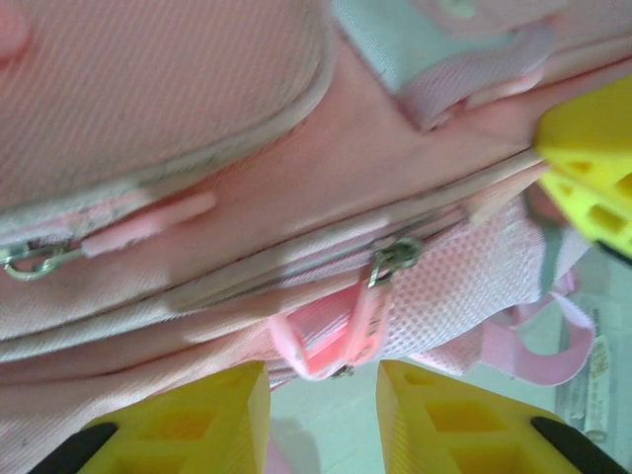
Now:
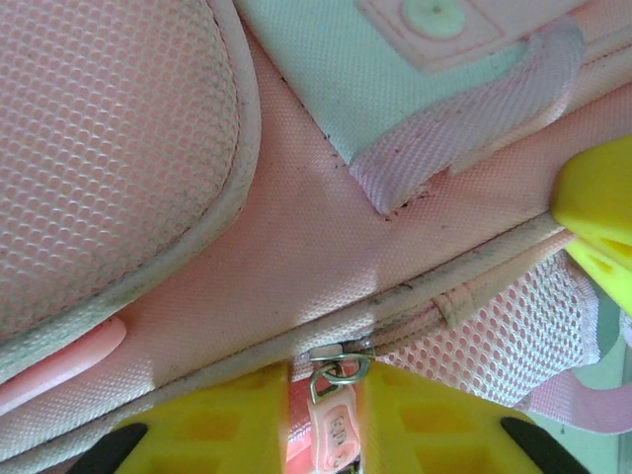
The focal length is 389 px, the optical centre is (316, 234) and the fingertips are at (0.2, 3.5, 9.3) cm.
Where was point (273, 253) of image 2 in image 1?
[338, 155]
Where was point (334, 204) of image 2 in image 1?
[381, 125]
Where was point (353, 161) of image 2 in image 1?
[401, 87]
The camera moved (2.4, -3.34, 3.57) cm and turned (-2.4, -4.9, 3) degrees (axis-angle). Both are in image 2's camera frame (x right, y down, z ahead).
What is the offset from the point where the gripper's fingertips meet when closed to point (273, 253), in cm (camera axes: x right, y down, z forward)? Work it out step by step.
Same point in image 1: (338, 155)
Lens distortion: small
With the camera's turn undone = (338, 155) rotated by (2.4, 4.9, -3) degrees = (367, 135)
Shift in y = 135 - 253 = -118 px
Pixels from centre = 135 - 234 = -99 px
Depth = (focal length * move down - pixels from centre * move ahead) / shift = (389 * (-3.34) - (-99) * 3.57) / (-118) = (-1299.26 - (-353.43)) / (-118) = -945.83 / (-118) = 8.0 cm
Right of the camera = (x - centre x) * depth / focal length = (273 - 316) * 8.0 / 389 = -0.9 cm
Down from the camera = (y - centre y) * depth / focal length = (253 - 234) * 8.0 / 389 = 0.4 cm
From the fingertips = (right, down, depth) - fingertips = (-0.9, 0.4, 8.0) - (0.2, 3.5, 9.3) = (-1.1, -3.1, -1.3) cm
Between the fingers? no
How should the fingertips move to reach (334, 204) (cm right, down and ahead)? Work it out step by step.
Same point in image 1: (381, 125)
Lens distortion: small
With the camera's turn undone = (381, 125) rotated by (2.4, 4.9, -3) degrees = (410, 101)
Shift in y = 101 - 204 = -103 px
Pixels from centre = 101 - 234 = -133 px
Depth = (focal length * move down - pixels from centre * move ahead) / shift = (389 * (-3.34) - (-133) * 3.57) / (-103) = (-1299.26 - (-474.81)) / (-103) = -824.45 / (-103) = 8.0 cm
Right of the camera = (x - centre x) * depth / focal length = (334 - 316) * 8.0 / 389 = 0.4 cm
Down from the camera = (y - centre y) * depth / focal length = (204 - 234) * 8.0 / 389 = -0.6 cm
From the fingertips = (right, down, depth) - fingertips = (0.4, -0.6, 8.0) - (0.2, 3.5, 9.3) = (0.2, -4.1, -1.3) cm
Between the fingers? no
